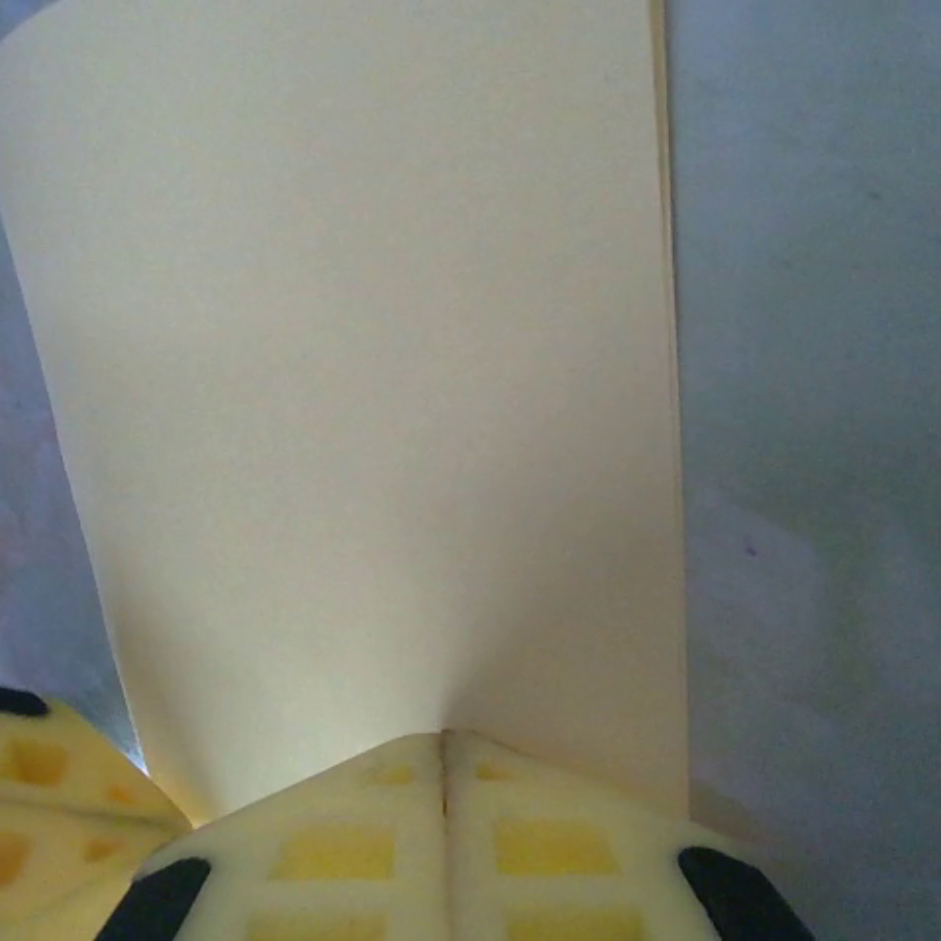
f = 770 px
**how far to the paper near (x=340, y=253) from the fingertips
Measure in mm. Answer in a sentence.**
That's about 63 mm.

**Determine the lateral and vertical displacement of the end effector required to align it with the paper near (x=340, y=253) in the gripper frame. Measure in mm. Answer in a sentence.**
Go 12 mm left and 58 mm up.

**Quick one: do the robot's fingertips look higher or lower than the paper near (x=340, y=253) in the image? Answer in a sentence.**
The robot's fingertips are lower in the image.

